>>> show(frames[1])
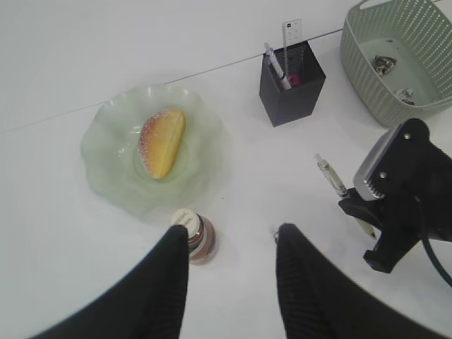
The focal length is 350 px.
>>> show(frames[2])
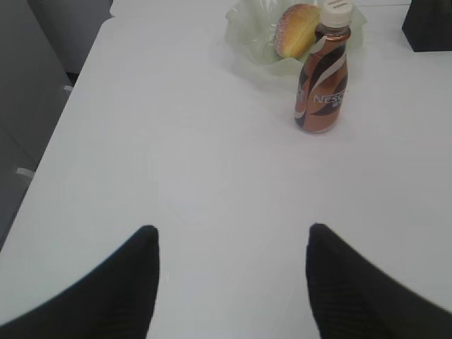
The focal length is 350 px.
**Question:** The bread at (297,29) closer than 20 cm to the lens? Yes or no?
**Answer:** no

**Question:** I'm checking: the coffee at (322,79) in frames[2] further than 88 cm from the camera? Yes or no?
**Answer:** no

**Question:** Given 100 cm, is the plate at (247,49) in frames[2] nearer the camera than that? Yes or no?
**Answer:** yes

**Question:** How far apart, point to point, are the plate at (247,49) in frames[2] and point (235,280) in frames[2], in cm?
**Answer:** Best guess: 33.6 cm.

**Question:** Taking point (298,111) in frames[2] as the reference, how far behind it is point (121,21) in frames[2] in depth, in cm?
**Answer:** 22.3 cm farther.

